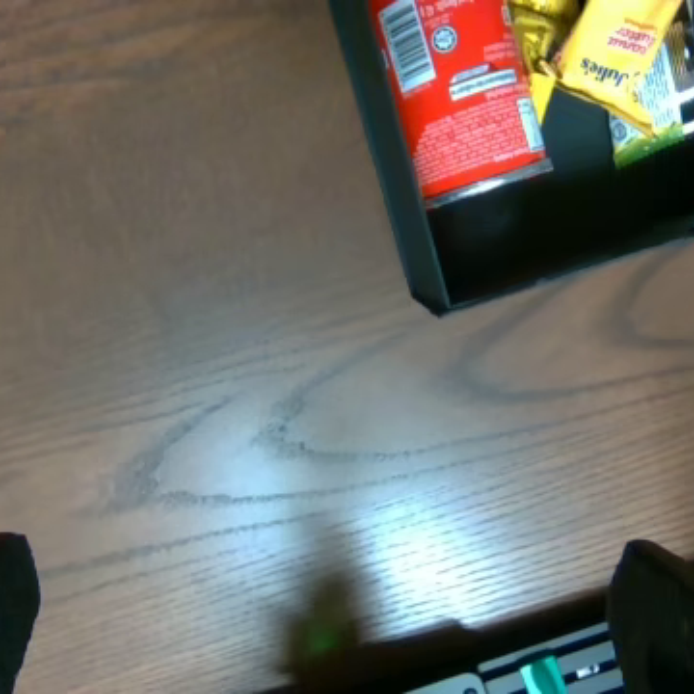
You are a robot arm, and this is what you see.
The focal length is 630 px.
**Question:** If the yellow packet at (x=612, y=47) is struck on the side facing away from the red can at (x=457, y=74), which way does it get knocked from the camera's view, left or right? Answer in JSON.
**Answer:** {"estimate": "left"}

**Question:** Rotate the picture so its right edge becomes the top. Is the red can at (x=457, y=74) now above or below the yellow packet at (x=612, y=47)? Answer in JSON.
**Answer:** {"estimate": "below"}

